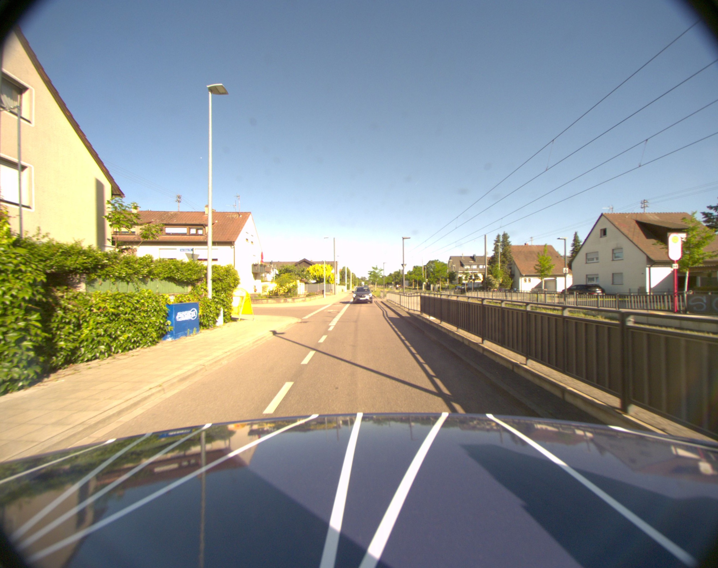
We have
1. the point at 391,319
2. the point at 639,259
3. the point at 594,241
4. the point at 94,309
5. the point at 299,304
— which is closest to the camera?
the point at 94,309

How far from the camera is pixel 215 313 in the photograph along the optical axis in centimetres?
943

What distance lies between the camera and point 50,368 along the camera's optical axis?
429 cm

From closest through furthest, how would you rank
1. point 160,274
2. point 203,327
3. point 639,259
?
point 160,274 → point 203,327 → point 639,259

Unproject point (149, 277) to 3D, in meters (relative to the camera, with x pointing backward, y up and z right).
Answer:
(-6.72, 0.24, -5.61)

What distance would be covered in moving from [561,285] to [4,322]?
54409 mm

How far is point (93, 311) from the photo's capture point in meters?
5.02

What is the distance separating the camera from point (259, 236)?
115 ft

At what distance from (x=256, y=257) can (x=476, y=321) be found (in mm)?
33614

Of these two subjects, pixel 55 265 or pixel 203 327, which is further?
pixel 203 327

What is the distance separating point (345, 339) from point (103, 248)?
11306 millimetres

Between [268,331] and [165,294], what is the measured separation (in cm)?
327

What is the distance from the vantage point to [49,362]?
13.9 ft

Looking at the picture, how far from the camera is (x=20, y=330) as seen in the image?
3.58m

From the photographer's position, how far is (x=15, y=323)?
3.53m

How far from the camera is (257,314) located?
54.9 feet

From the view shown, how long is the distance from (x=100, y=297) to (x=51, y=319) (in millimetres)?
1279

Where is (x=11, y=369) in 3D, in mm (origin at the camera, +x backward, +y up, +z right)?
(-3456, -1126, -4779)

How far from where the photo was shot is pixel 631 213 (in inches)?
1147

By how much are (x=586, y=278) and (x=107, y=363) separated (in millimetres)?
43090

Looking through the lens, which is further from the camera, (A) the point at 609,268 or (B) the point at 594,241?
(B) the point at 594,241

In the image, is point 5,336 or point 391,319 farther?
point 391,319

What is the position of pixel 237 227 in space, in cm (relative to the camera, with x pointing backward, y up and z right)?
(-2927, 688, -1426)
